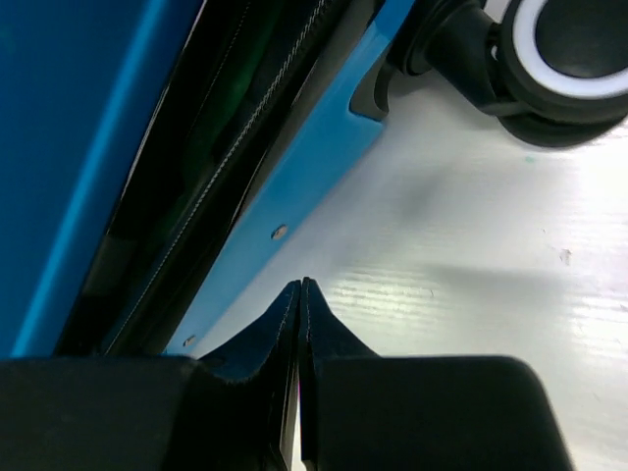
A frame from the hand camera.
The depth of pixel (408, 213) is 0.200 m.
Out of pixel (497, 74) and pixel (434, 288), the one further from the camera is pixel (434, 288).
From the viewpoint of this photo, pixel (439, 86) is 0.184 m away.
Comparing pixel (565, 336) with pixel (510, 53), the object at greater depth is pixel (565, 336).
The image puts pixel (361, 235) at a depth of 0.215 m.
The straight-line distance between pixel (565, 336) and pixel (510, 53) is 0.124 m.
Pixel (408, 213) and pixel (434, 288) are 0.041 m apart.
